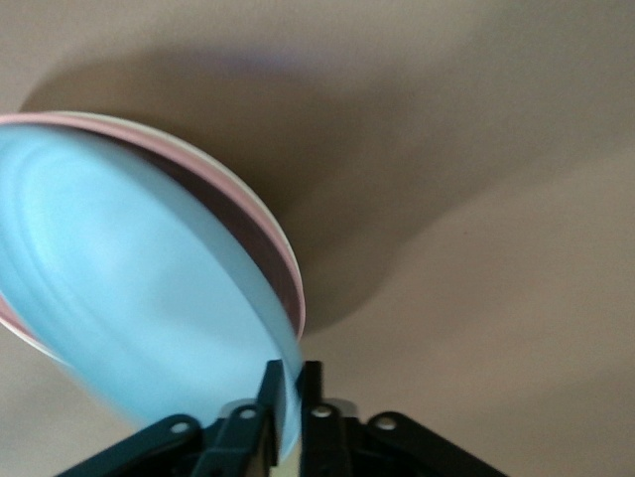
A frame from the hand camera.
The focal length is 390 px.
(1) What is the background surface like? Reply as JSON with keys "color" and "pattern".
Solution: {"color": "beige", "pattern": "plain"}
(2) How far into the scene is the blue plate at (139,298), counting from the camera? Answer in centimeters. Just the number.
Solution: 18.2
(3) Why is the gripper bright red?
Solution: The gripper is actually black, not red.
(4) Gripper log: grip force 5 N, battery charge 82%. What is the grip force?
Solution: 5 N
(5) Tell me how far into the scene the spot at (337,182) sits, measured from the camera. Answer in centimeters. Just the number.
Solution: 19.1
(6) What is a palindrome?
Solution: A palindrome is a word or phrase that reads the same forwards and backwards, such as "level".
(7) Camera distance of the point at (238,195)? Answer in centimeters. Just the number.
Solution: 15.1
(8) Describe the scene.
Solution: A black gripper holds the rim of a light blue, plate-like dish, which is slightly blurred. Behind it is a pink dish with a pale rim showing at its edge. They are over a plain beige surface marked by soft shadows.
